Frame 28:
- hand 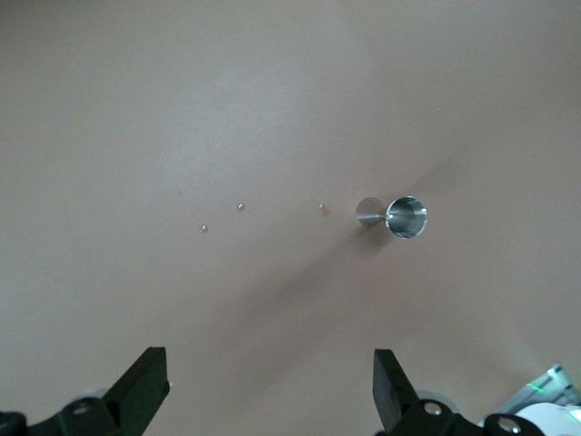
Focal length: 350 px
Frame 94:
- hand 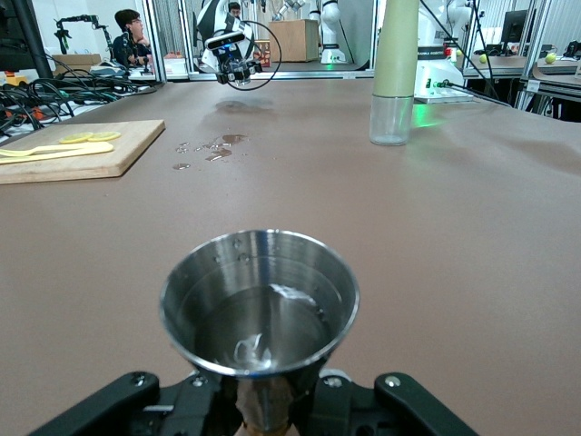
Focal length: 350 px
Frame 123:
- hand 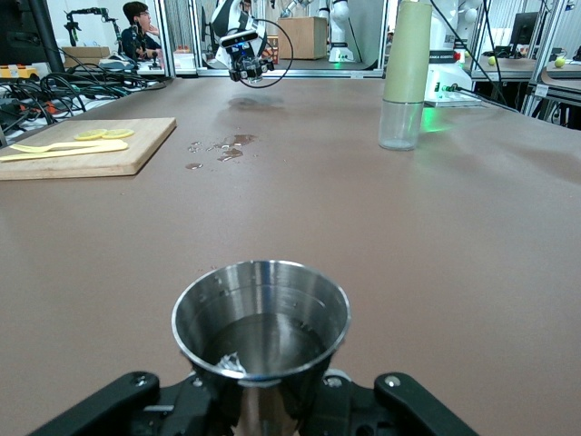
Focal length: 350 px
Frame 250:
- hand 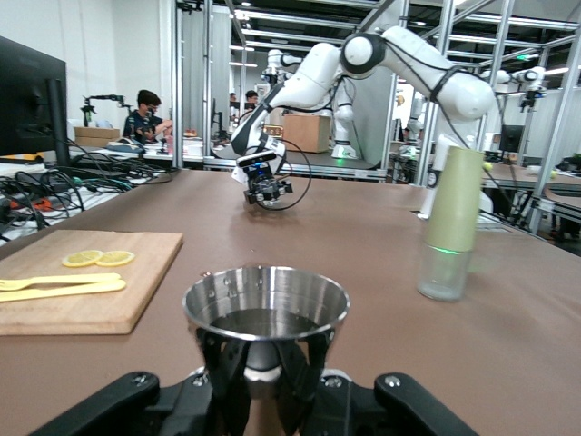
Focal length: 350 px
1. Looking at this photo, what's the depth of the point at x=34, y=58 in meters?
1.08
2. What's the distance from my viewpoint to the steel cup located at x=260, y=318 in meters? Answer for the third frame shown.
0.12
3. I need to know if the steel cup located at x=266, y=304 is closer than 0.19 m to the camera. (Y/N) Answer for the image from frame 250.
Y.
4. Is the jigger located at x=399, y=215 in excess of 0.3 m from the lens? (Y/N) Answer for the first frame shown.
Y.
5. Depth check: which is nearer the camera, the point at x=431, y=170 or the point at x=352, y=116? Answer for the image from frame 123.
point at x=431, y=170
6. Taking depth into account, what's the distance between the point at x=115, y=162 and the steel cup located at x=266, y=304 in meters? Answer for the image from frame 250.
1.49
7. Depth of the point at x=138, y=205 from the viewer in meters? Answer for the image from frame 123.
0.43
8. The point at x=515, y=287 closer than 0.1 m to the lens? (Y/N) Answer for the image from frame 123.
N.
